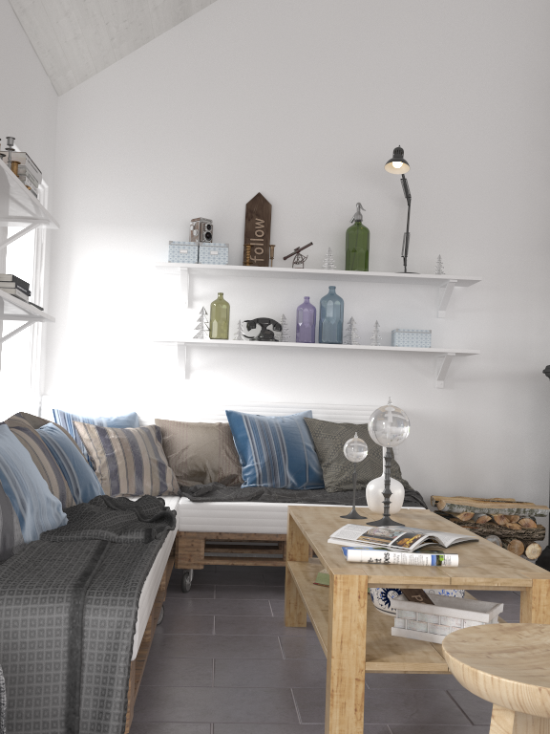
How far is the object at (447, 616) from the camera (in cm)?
239.9
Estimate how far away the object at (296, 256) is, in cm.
482.3
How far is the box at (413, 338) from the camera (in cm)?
484.0
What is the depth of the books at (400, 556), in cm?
240.4
